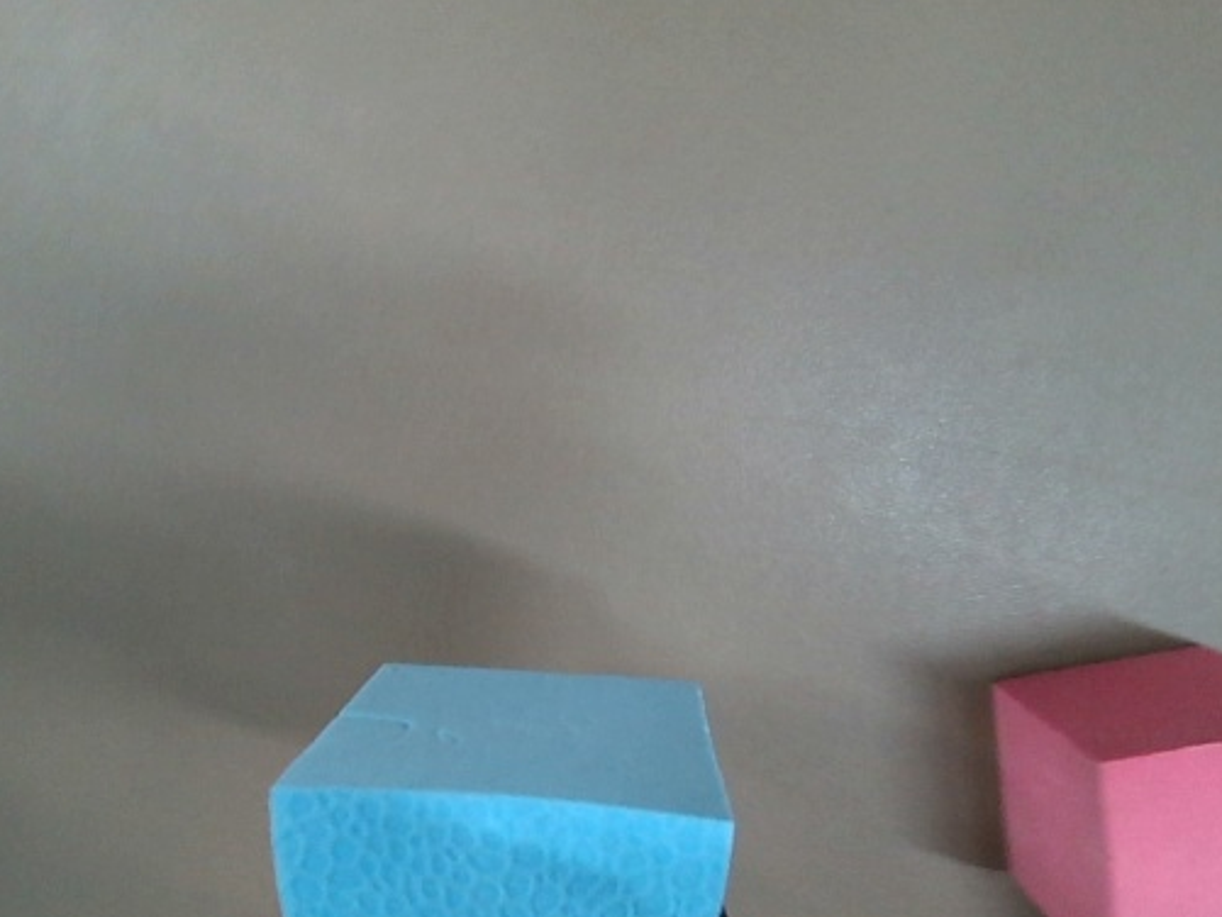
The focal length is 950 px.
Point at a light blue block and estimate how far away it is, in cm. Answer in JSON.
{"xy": [501, 842], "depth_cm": 12.2}
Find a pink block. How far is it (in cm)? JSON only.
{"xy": [1171, 781], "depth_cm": 20.5}
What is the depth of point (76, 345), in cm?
25.3
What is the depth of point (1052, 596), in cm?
25.8
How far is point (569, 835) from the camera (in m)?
0.122
